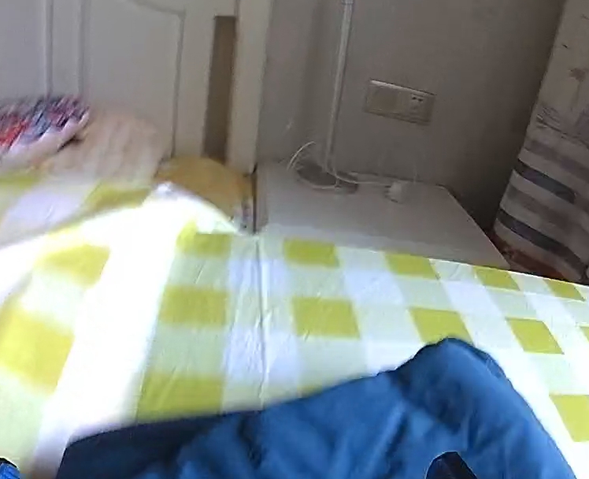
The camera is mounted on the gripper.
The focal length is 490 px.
Q: Relative to the camera, is the point at (215, 226) nearer than the point at (223, 347)?
A: No.
Q: Depth-wise, the point at (151, 127) or the point at (463, 162): which comes first?
A: point at (151, 127)
Q: From this vantage point, how far off is the point at (112, 223) (cm)? Leave out the unit.
A: 40.6
Q: how far away is the point at (181, 106) from the camera in this shot
In cm, please. Leave out the unit.
A: 108.4
